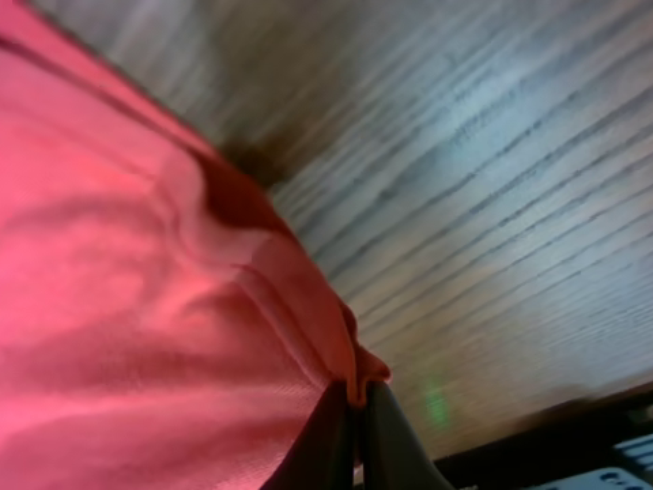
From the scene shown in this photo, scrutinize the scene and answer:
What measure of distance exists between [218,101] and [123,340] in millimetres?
98

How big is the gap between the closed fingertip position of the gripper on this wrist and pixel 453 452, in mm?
202

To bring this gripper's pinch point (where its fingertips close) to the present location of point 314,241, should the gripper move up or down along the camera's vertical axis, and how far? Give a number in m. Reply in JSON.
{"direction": "up", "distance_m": 0.035}

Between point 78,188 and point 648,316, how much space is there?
20.0 cm

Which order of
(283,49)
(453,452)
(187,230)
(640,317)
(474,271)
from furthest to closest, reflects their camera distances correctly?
1. (453,452)
2. (640,317)
3. (474,271)
4. (187,230)
5. (283,49)

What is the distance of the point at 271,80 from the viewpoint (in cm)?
9.7

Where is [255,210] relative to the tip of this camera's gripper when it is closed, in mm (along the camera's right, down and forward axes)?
(-25, -44, 25)

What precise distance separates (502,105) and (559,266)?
0.068 meters

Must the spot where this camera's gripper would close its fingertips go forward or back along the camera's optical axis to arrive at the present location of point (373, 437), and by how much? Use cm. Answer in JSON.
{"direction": "back", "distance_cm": 2.7}

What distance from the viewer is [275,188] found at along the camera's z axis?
11.9 centimetres

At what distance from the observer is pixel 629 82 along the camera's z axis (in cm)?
9.5

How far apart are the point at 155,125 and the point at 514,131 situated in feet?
0.281

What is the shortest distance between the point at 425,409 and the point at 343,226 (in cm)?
13.7

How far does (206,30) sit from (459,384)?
0.179 metres

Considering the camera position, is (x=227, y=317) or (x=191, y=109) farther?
(x=227, y=317)

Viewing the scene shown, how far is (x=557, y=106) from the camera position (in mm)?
100

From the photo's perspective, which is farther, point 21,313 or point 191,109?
point 21,313

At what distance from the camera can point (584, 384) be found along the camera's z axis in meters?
0.206

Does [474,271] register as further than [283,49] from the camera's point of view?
Yes

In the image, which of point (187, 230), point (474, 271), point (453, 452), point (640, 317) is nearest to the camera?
point (187, 230)

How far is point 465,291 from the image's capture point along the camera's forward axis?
0.151 metres

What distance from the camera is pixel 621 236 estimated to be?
0.431 feet

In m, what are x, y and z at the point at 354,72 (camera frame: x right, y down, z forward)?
(0.006, -0.037, 0.095)

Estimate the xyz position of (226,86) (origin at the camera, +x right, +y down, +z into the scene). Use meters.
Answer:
(-0.022, -0.035, 0.098)

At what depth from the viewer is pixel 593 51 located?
3.56 inches

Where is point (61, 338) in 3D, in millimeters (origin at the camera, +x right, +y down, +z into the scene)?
(-91, 32, 158)

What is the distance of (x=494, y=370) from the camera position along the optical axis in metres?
0.194
